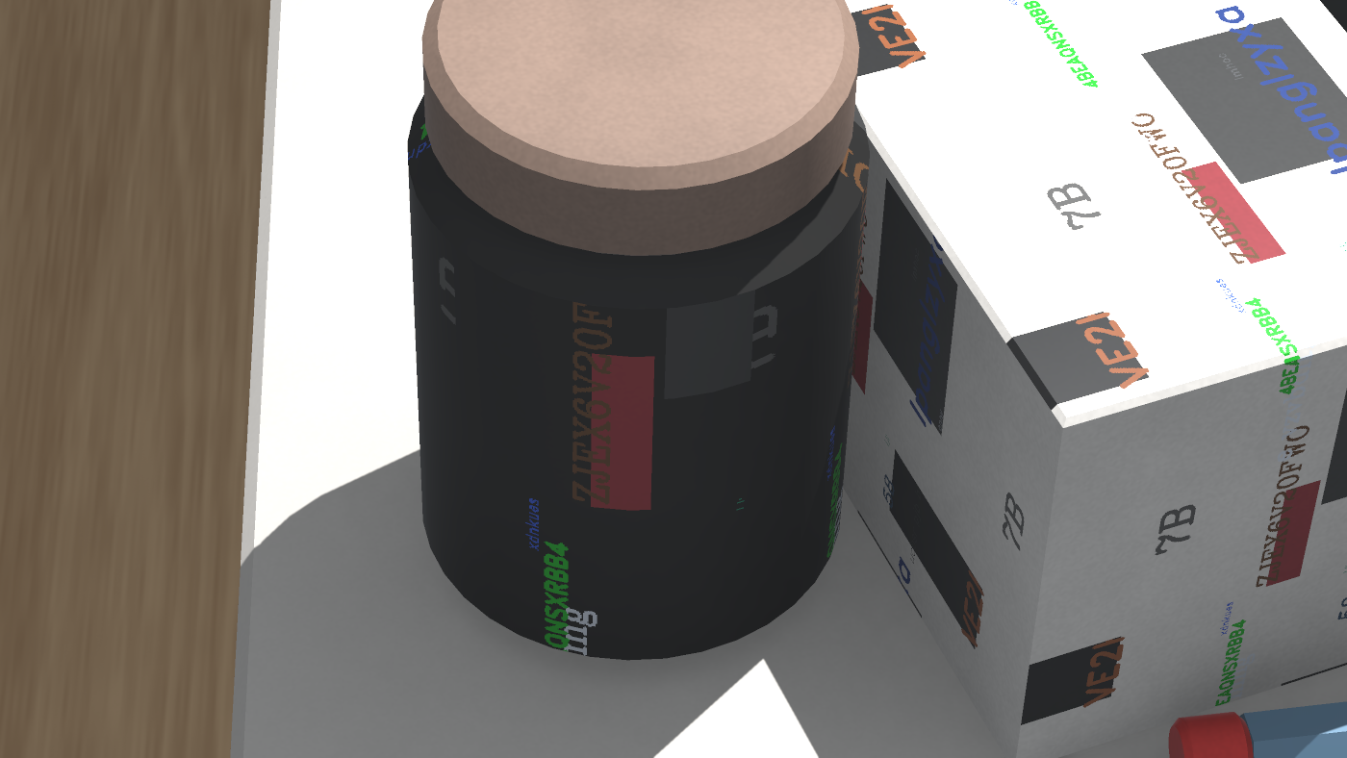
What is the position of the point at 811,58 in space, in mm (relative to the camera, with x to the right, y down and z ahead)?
(17, -41, 457)

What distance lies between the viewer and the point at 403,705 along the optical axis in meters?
0.50

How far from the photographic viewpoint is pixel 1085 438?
0.45 metres

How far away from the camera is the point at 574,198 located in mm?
445

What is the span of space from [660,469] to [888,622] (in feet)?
0.19

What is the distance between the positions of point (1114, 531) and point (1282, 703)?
0.06m

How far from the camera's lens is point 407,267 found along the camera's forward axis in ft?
1.85

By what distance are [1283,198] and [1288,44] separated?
3.2 cm

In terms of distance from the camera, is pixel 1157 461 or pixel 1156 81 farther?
pixel 1156 81

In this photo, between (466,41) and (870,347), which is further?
(870,347)

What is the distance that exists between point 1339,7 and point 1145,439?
14.5cm

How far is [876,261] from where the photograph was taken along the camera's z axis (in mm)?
494

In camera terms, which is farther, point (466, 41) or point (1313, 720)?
point (1313, 720)

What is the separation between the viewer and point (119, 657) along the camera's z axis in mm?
1492

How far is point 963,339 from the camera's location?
18.54 inches

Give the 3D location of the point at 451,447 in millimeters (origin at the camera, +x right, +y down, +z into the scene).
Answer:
(-30, 9, 490)

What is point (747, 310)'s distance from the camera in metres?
0.46
